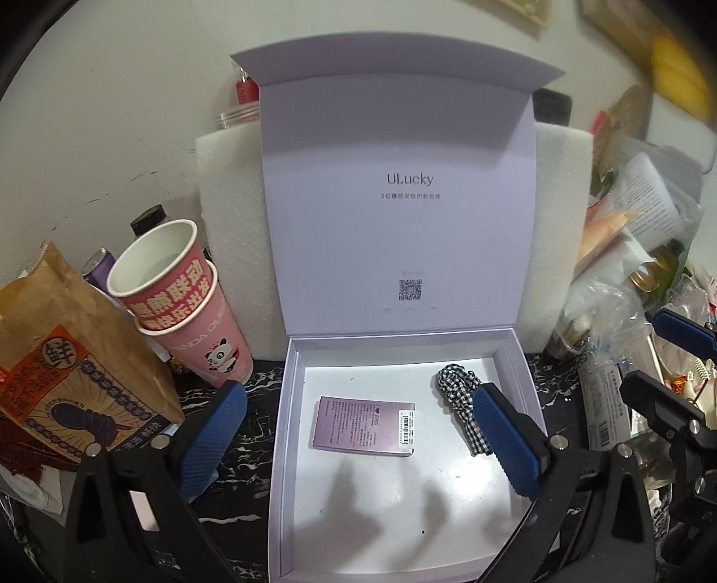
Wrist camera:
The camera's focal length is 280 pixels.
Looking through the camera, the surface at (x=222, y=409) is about 9 cm away.
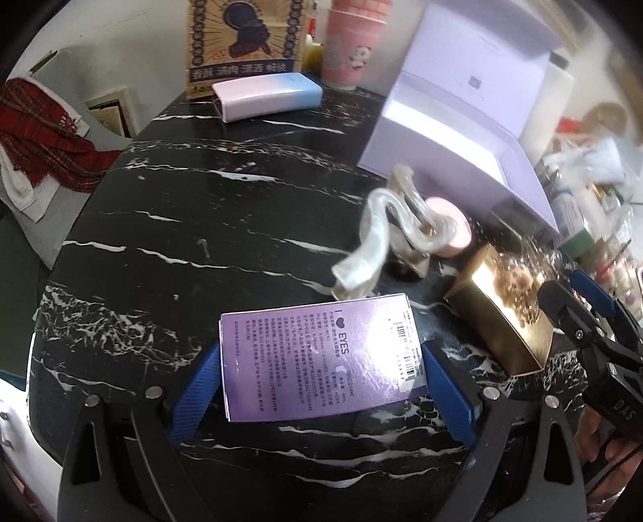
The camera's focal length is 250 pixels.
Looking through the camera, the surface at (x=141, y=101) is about 49 cm away.
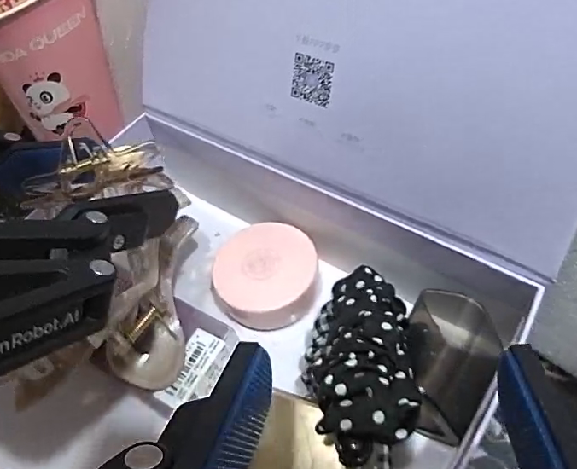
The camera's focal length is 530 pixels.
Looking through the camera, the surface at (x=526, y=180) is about 16 cm away.
